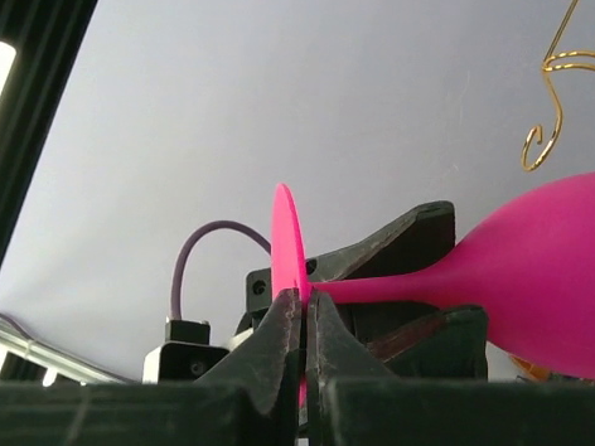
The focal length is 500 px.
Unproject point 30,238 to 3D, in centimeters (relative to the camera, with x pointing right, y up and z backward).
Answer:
(-47.7, -2.8, -89.6)

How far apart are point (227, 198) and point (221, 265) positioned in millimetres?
117

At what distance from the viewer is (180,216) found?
2.851ft

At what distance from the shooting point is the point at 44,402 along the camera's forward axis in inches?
1.32

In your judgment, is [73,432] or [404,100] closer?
[73,432]

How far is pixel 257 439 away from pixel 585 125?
0.91 metres

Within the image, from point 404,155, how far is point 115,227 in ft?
1.69

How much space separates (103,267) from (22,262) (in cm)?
15.4

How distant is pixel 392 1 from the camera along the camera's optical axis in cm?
82.6

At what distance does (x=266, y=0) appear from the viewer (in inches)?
33.21

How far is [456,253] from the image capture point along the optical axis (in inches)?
6.94

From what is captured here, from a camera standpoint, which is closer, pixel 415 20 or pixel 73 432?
pixel 73 432

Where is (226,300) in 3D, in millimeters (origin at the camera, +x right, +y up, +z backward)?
(-125, -137, -872)

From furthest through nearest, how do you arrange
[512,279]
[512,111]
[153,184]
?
[153,184] → [512,111] → [512,279]

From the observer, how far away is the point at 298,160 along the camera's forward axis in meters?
0.85

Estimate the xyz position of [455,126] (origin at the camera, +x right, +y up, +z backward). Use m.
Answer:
(0.264, 0.161, -0.823)

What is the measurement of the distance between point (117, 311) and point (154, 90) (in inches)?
15.54

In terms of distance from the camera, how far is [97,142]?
0.88m

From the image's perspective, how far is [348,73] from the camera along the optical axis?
836 millimetres

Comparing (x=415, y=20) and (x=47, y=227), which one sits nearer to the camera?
(x=415, y=20)

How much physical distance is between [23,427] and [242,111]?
2.785 ft

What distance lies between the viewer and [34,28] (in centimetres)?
230.9

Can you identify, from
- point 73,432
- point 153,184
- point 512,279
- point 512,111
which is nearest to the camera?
point 73,432
